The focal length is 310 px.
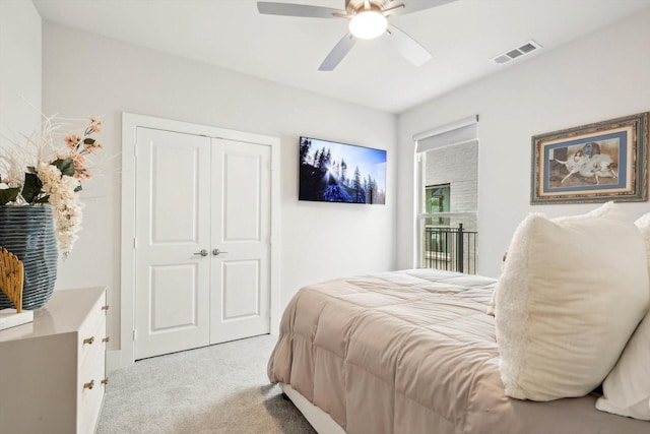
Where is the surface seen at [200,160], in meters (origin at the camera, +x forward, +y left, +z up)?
(3.09, 1.23, 0.56)

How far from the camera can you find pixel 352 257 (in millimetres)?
4137

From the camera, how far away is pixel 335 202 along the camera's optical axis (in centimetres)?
397

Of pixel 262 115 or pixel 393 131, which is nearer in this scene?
pixel 262 115

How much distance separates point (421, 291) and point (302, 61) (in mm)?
2422

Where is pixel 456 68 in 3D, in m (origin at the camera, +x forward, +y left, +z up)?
(3.20, -1.35, 1.52)

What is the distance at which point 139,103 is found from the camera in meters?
2.83

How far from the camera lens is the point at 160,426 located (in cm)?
186

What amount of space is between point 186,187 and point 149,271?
85 cm

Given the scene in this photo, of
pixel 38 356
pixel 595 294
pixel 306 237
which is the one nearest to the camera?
pixel 595 294

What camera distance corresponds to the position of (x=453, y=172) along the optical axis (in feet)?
13.1

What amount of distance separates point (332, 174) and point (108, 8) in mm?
2526

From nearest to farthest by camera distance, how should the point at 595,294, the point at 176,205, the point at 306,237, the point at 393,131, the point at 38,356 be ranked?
the point at 595,294 < the point at 38,356 < the point at 176,205 < the point at 306,237 < the point at 393,131

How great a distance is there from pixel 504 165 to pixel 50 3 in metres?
4.11

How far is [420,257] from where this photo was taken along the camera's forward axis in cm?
427

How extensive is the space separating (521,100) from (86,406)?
3917mm

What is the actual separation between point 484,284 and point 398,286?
2.11 ft

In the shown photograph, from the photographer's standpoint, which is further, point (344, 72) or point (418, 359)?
point (344, 72)

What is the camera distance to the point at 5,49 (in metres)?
1.80

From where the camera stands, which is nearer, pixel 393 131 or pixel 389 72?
pixel 389 72

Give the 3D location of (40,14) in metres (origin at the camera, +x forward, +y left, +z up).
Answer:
(2.40, 2.19, 1.55)

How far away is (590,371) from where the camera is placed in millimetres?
817

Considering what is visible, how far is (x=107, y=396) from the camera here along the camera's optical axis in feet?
7.23
